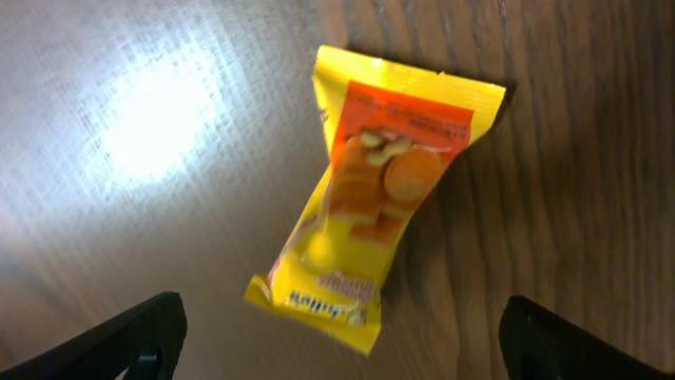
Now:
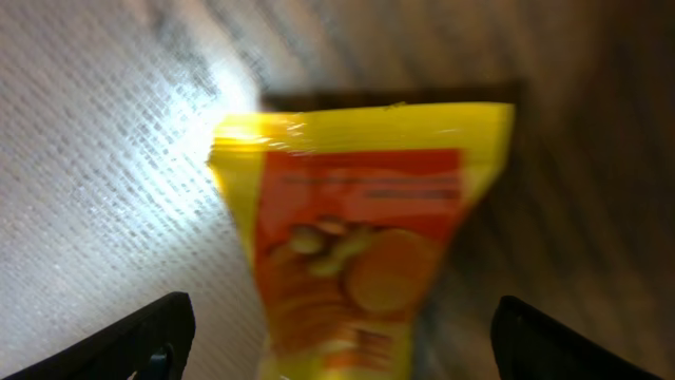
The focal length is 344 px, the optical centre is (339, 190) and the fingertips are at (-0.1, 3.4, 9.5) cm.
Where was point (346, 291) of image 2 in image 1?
[383, 180]
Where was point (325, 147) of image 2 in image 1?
[391, 86]
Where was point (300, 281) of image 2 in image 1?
[359, 163]
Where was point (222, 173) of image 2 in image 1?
[321, 83]
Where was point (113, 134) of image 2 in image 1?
[225, 44]
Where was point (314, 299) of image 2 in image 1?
[364, 179]
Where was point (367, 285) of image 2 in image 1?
[397, 178]
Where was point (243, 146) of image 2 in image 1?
[338, 69]
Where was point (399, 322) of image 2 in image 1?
[408, 210]
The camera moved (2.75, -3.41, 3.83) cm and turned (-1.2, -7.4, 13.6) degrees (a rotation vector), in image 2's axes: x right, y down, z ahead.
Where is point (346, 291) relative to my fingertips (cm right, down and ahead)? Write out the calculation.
Same point in image 1: (383, 180)
Lens distortion: small
With the camera's turn undone = (383, 180) rotated by (1.2, 7.4, -13.6) degrees = (424, 157)
Parallax in y = 157 - 291 = -134 px
Pixels from centre = 157 - 190 = -33 px
Depth = (focal length * move down - pixels from centre * move ahead) / parallax = (344 * (-3.41) - (-33) * 3.83) / (-134) = (-1173.04 - (-126.39)) / (-134) = -1046.65 / (-134) = 7.8 cm
Right of the camera = (x - centre x) * depth / focal length = (346 - 339) * 7.8 / 344 = 0.2 cm
Down from the camera = (y - centre y) * depth / focal length = (291 - 190) * 7.8 / 344 = 2.3 cm
Offset = (right, down, depth) - fingertips = (0.2, 2.3, 7.8) - (-0.1, 3.4, 9.5) = (0.3, -1.1, -1.7) cm
Is that point where the fingertips would close? maybe
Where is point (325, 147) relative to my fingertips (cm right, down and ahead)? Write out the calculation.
Same point in image 1: (391, 86)
Lens distortion: small
With the camera's turn undone = (391, 86) rotated by (1.2, 7.4, -13.6) degrees = (410, 61)
Parallax in y = 61 - 147 = -86 px
Pixels from centre = 61 - 190 = -129 px
Depth = (focal length * move down - pixels from centre * move ahead) / parallax = (344 * (-3.41) - (-129) * 3.83) / (-86) = (-1173.04 - (-494.07)) / (-86) = -678.97 / (-86) = 7.9 cm
Right of the camera = (x - centre x) * depth / focal length = (325 - 339) * 7.9 / 344 = -0.3 cm
Down from the camera = (y - centre y) * depth / focal length = (147 - 190) * 7.9 / 344 = -1.0 cm
Offset = (right, down, depth) - fingertips = (-0.3, -1.0, 7.9) - (-0.1, 3.4, 9.5) = (-0.2, -4.4, -1.6) cm
Is that point where the fingertips would close? no
